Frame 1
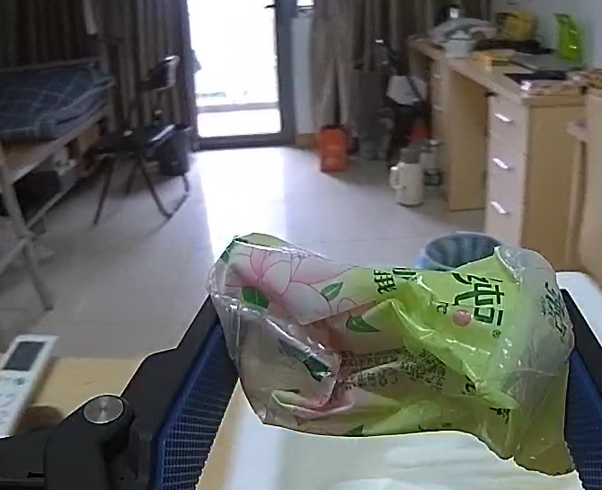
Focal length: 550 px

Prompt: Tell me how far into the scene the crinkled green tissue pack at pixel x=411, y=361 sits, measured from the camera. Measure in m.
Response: About 0.10 meters.

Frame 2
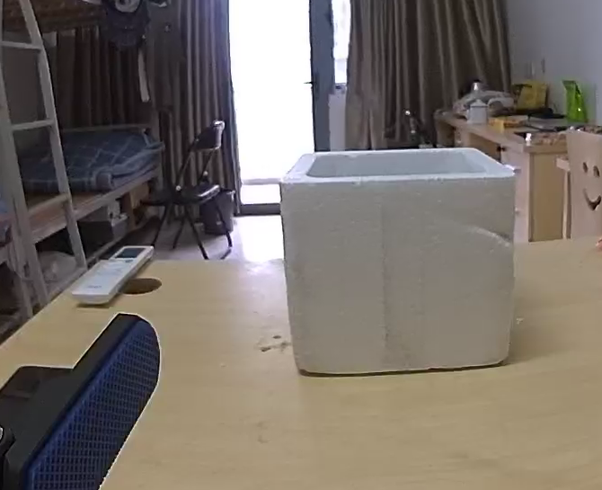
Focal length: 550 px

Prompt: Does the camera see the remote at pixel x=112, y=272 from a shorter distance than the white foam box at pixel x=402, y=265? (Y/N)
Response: N.

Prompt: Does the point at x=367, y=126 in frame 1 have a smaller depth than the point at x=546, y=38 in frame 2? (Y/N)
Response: N.

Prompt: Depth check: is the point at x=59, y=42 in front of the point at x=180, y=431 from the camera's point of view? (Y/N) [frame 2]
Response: N.

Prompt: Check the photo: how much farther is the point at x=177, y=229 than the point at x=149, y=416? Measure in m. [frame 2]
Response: About 3.25 meters.

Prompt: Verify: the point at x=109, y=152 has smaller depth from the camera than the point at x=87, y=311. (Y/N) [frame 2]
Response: N.

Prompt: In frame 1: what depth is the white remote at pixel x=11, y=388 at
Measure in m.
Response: About 0.44 meters.

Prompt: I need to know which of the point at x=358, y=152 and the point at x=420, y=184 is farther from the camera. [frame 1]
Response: The point at x=358, y=152.

